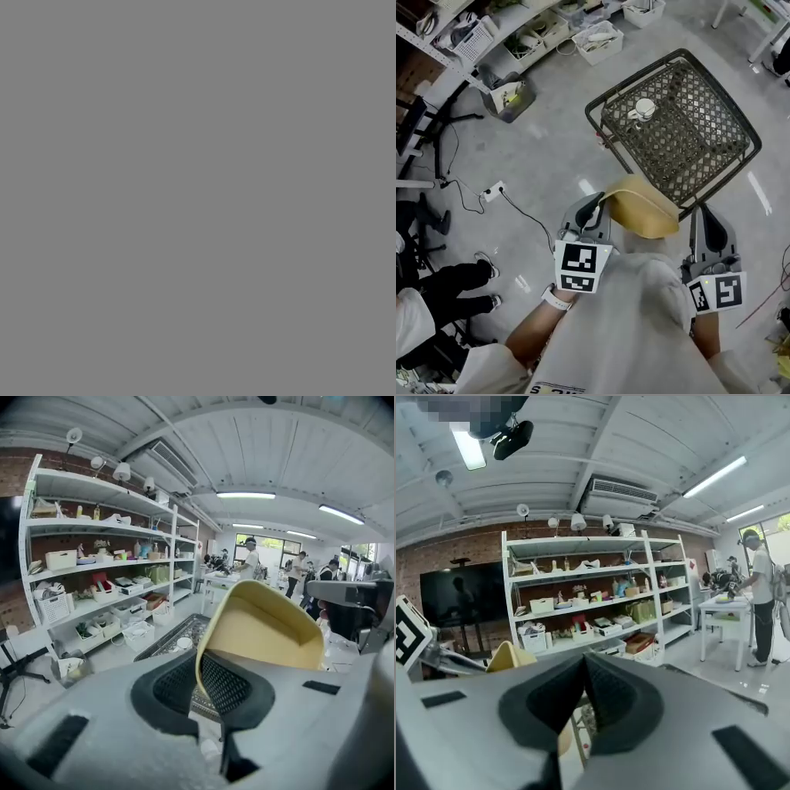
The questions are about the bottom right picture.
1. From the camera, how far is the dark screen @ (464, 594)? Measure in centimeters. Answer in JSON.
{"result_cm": 122.4}
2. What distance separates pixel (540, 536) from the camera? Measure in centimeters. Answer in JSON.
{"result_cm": 201.1}
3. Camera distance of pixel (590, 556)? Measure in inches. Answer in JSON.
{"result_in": 89.0}
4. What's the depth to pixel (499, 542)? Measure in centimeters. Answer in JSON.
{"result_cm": 178.6}
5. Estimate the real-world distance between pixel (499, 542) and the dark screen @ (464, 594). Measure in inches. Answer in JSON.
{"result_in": 40.0}
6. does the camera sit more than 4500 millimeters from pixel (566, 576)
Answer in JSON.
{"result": false}
